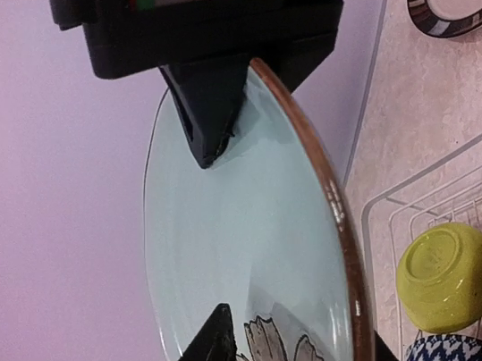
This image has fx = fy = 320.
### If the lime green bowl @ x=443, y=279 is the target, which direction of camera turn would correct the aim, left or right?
Right

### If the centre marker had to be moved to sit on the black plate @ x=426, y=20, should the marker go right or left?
Right

